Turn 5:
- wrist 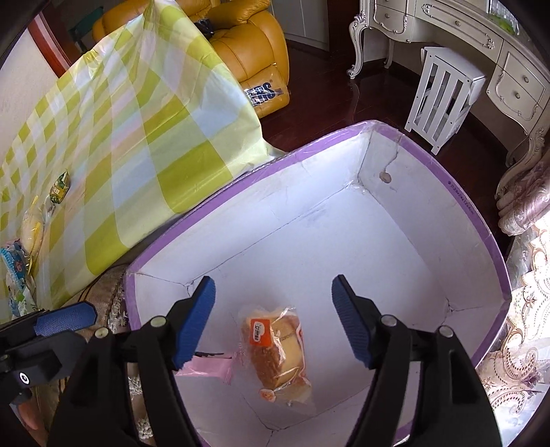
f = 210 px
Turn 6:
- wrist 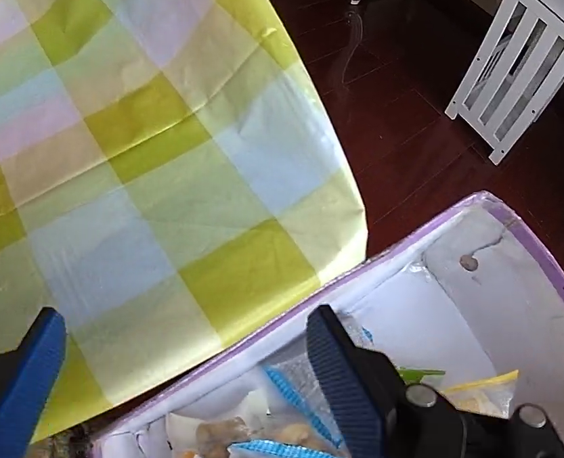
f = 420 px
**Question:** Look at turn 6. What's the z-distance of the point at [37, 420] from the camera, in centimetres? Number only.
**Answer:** 7.7

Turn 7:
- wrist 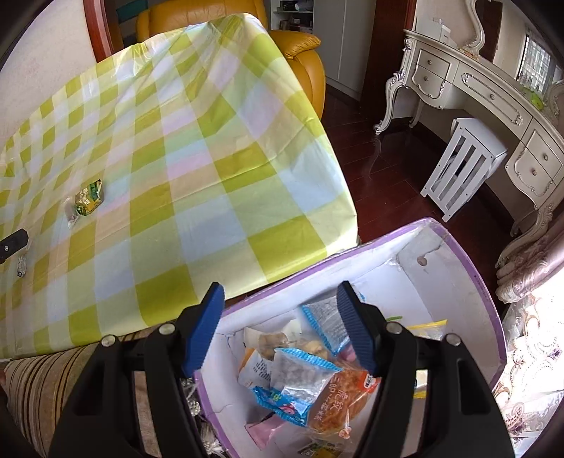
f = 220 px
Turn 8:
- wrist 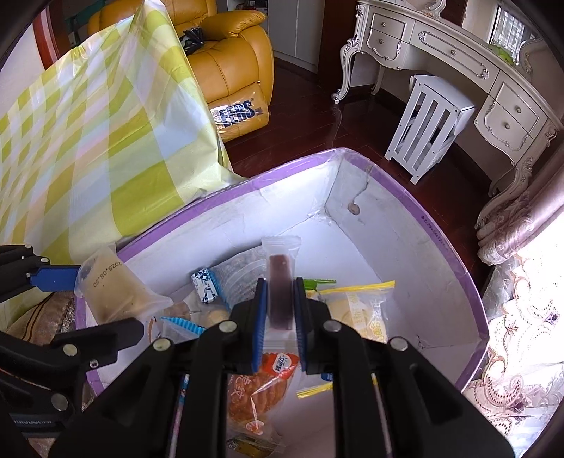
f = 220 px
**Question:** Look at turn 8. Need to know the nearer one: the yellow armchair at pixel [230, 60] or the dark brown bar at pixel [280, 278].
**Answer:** dark brown bar

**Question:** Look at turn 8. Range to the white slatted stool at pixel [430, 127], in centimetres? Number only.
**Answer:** 67.0

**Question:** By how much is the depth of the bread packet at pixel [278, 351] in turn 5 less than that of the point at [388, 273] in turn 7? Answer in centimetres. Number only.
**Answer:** 13.6

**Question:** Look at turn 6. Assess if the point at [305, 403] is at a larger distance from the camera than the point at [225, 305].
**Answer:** yes

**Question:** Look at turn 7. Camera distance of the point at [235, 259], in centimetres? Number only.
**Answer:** 17.4

